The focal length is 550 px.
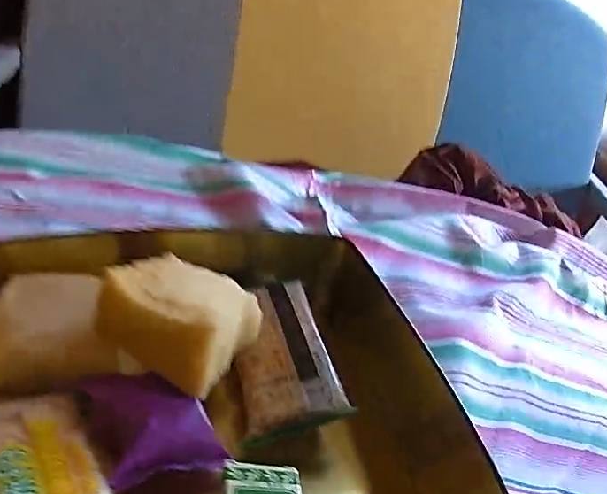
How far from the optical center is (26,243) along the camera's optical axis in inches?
10.31

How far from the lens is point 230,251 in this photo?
0.31 m

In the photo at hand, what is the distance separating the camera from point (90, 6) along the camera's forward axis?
85.8 cm

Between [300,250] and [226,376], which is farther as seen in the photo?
[300,250]

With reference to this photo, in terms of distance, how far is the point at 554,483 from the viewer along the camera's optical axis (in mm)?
290

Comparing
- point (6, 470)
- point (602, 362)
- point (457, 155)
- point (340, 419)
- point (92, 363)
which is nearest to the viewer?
point (6, 470)

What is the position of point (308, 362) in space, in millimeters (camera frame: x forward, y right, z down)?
(263, 3, 56)

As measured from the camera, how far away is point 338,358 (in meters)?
0.32

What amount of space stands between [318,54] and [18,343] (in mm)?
822

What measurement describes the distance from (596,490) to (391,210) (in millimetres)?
336

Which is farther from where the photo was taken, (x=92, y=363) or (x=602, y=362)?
(x=602, y=362)

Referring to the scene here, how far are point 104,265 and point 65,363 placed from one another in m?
0.07

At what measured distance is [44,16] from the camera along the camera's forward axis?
0.85 meters

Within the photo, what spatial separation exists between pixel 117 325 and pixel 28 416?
0.06 metres

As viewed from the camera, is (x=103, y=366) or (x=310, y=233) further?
(x=310, y=233)

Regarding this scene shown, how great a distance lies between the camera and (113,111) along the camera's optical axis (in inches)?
36.44

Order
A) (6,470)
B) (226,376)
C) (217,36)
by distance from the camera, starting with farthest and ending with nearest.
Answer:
(217,36)
(226,376)
(6,470)

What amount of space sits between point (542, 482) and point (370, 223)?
0.825 feet

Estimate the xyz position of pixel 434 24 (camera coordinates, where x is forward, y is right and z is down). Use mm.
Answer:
(929, 259, -416)

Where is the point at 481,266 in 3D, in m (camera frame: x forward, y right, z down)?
(0.471, 0.160, 0.008)

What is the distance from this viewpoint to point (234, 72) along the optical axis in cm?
92.5

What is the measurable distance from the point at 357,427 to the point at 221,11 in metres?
0.81

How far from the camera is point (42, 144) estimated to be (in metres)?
0.44
